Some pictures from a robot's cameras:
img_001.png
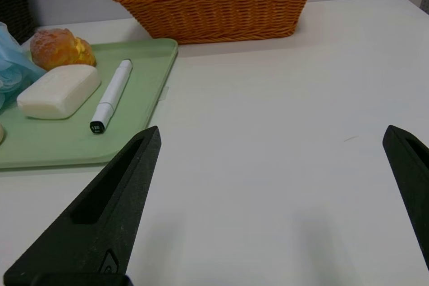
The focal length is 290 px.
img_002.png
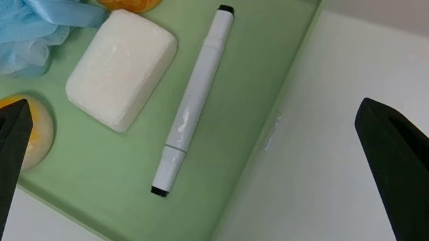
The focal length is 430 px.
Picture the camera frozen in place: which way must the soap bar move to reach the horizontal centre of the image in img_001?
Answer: right
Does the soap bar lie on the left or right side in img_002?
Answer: left
